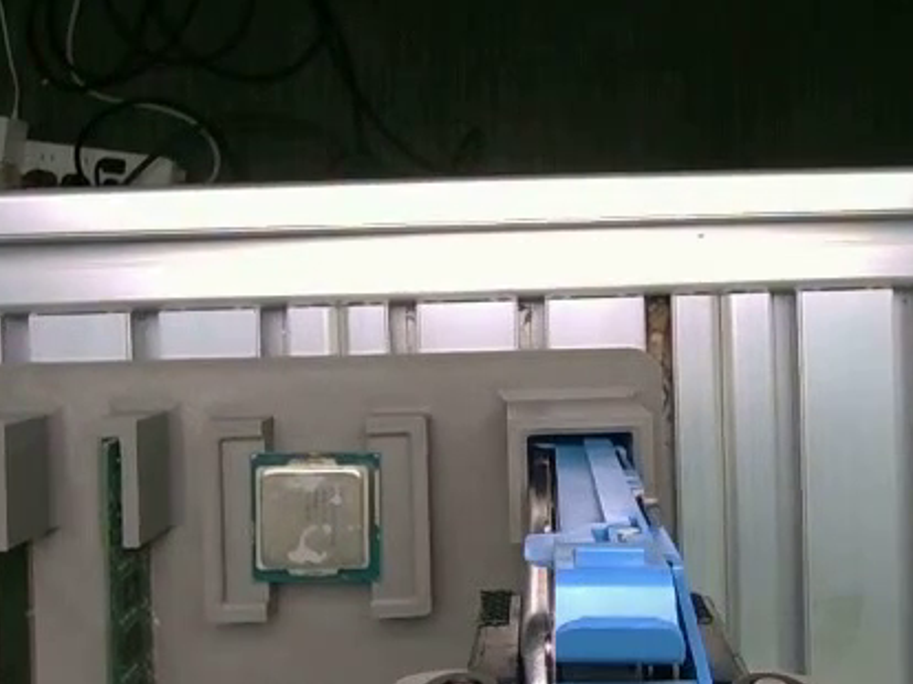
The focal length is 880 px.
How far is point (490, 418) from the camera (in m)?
0.261
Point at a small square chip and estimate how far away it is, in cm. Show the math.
Location: (314, 499)
Endpoints: (315, 455), (315, 579)
Span in the image = 579 − 455 = 124 px
Real span ≈ 3.6 cm
Depth = focal length × real span ÷ span in the image = 880 × 3.6 ÷ 124 = 25.5 cm
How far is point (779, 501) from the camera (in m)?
0.274
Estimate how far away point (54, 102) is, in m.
1.071
